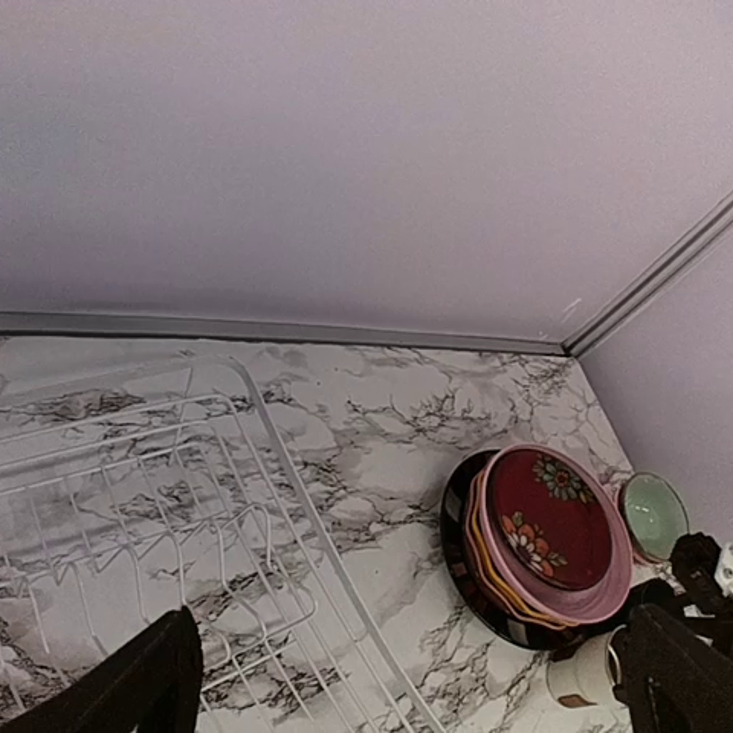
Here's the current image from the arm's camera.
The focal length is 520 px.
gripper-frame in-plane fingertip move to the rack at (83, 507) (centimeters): left: 24, down: 13
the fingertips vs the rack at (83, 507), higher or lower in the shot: lower
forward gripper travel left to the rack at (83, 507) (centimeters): 19
